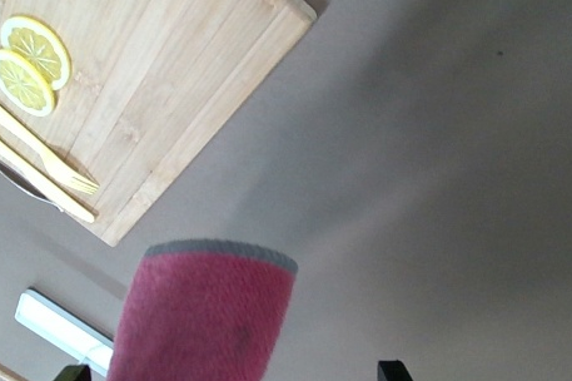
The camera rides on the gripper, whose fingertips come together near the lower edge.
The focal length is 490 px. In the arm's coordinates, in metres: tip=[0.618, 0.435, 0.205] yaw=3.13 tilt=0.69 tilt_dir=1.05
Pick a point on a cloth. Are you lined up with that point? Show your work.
Cloth: pixel (194, 372)
Going straight down, the gripper lands at: (237, 369)
Gap right in the image ≈ -0.011 m
Gap up in the image ≈ 0.004 m
Image right, in the arm's axes = (cos(yaw), sin(yaw)) = (cos(3.13), sin(3.13)) = (-1.000, 0.012)
Image up, in the arm's axes = (-sin(yaw), cos(yaw)) = (-0.012, -1.000)
Move = gap right × image right + gap up × image up = -0.011 × (-1.000, 0.012) + 0.004 × (-0.012, -1.000) = (0.011, -0.004) m
Goal = tip + move = (0.618, 0.435) + (0.011, -0.004) = (0.629, 0.431) m
Length of the move = √(0.011² + (-0.004)²) = 0.012 m
Lined up (within 0.02 m)? 0.012 < 0.02, so yes
